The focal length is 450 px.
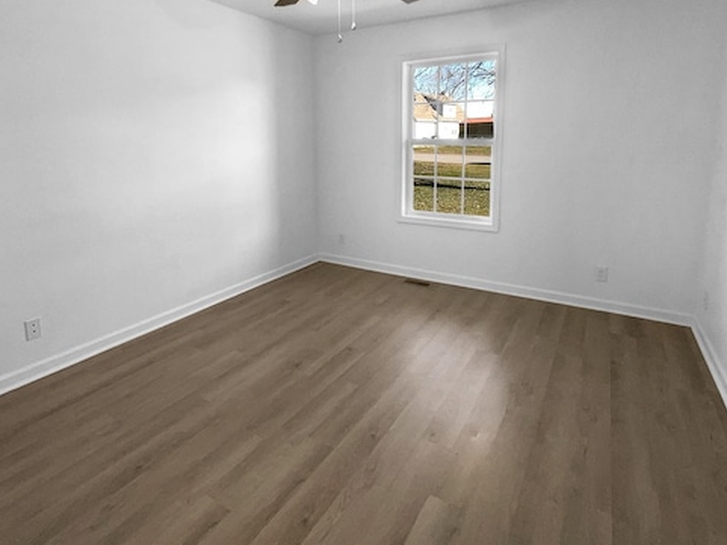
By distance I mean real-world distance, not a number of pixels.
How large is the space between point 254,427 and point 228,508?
0.52 m

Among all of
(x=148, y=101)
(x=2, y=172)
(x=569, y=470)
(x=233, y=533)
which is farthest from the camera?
(x=148, y=101)

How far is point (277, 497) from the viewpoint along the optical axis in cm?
187

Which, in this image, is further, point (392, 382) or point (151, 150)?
point (151, 150)

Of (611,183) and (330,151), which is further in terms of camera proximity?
(330,151)

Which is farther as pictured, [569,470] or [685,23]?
[685,23]

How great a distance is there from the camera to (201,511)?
1790 millimetres

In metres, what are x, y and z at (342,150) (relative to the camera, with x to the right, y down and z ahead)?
(-0.24, -1.36, 4.91)

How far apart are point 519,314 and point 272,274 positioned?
242 centimetres

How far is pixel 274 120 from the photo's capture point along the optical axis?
4429 millimetres

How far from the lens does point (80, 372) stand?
2.82 meters

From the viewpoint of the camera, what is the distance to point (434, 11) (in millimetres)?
3910

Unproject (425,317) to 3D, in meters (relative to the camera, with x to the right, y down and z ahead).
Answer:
(0.50, 0.36, 3.72)

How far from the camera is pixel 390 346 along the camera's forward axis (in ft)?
10.5

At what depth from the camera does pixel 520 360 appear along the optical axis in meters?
3.04

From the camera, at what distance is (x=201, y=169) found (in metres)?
3.70

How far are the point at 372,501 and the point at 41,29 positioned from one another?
3.10 meters

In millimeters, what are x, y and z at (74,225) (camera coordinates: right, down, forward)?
(-1884, -308, 2833)

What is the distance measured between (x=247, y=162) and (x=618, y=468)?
11.8 feet

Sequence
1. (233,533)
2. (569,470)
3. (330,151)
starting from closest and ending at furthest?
(233,533) → (569,470) → (330,151)

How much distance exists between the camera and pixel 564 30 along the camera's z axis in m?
3.60

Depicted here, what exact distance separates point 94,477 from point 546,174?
12.5 ft

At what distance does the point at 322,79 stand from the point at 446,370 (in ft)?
11.5
